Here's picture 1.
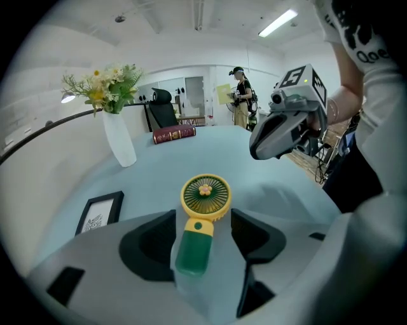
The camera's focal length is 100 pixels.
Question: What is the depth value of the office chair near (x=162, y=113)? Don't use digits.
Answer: Eighty-nine centimetres

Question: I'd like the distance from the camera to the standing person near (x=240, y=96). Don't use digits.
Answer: One hundred thirty-two centimetres

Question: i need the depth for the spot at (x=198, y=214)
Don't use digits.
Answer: Twelve centimetres

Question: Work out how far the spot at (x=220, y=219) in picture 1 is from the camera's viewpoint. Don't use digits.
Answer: Fourteen centimetres

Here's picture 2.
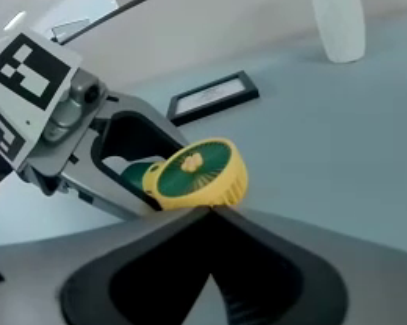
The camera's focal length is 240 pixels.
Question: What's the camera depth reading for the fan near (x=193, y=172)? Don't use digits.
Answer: Nineteen centimetres

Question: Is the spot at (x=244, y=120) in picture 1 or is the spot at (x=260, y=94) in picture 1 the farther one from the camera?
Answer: The spot at (x=260, y=94) in picture 1

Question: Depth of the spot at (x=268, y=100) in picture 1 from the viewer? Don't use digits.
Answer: Two hundred sixty-four centimetres

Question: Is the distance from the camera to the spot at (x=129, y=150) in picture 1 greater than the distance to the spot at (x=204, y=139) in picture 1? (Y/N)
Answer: N

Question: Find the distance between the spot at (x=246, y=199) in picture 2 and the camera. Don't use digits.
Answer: Twenty centimetres

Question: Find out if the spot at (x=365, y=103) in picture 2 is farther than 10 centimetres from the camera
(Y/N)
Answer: Y

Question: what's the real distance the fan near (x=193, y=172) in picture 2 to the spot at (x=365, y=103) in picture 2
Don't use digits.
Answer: Twenty centimetres

